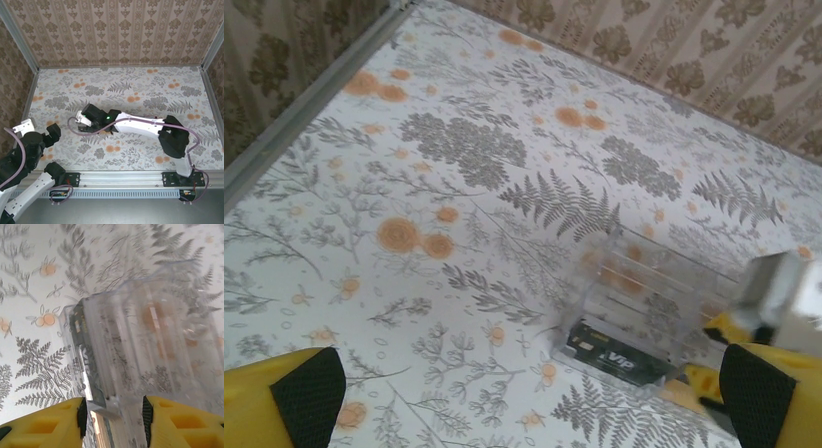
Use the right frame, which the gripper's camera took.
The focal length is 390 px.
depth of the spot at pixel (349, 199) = 39.0 cm
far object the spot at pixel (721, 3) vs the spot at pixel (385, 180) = the spot at pixel (721, 3)
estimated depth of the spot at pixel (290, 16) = 43.0 cm
